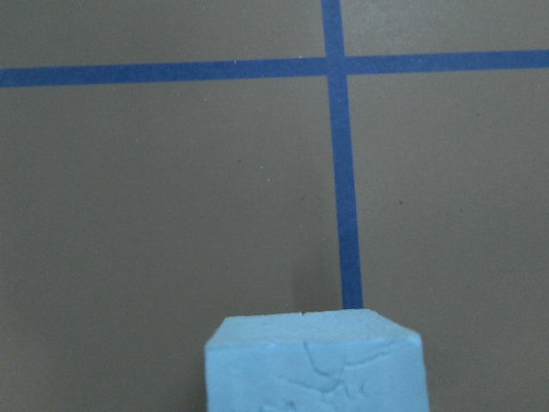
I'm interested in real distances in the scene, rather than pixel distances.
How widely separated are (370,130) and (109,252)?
15.2 centimetres

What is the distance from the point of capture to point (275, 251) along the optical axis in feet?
0.676

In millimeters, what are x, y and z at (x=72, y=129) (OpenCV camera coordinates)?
(-107, -40, 209)

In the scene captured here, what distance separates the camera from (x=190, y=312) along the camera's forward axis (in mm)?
203

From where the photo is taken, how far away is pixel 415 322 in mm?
207

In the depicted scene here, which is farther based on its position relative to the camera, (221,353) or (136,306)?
(136,306)

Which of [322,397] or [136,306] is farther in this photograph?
[136,306]

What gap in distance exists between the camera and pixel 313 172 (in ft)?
0.691

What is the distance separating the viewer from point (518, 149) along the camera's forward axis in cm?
21.6

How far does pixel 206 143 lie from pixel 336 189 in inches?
2.89

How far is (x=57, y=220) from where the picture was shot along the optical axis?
0.204 metres

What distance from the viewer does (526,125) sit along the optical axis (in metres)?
0.218

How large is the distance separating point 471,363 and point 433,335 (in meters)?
0.025

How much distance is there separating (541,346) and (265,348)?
0.602ft

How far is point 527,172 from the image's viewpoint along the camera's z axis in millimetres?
215

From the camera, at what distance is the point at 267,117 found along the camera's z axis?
0.699 ft

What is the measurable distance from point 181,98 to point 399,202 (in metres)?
0.130

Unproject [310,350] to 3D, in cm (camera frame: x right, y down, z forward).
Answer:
(0.9, 3.6, 9.9)

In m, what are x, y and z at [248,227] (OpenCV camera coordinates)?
(-0.014, 0.012, 0.207)

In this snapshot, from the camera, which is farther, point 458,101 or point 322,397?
point 458,101
